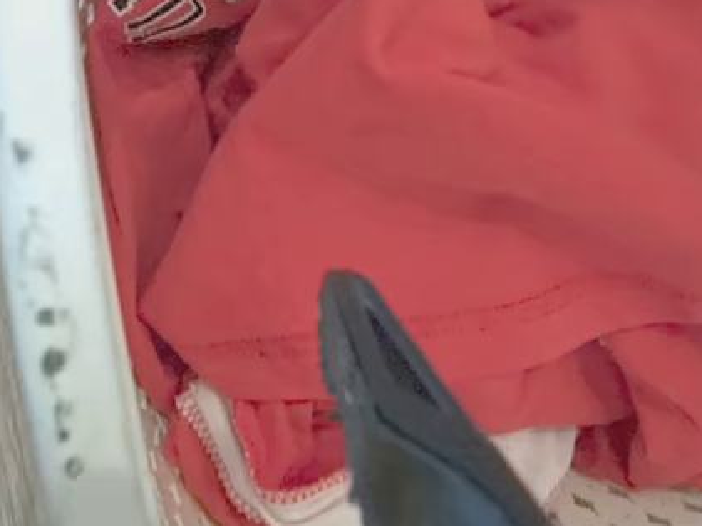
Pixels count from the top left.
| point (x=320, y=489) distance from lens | 21 centimeters |
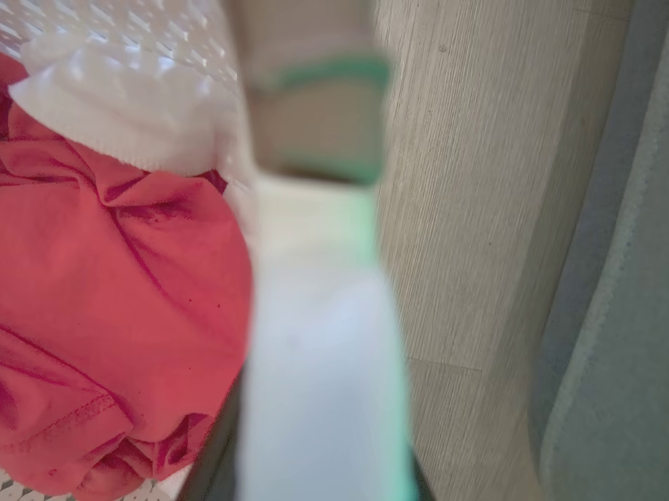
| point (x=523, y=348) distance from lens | 32 centimeters |
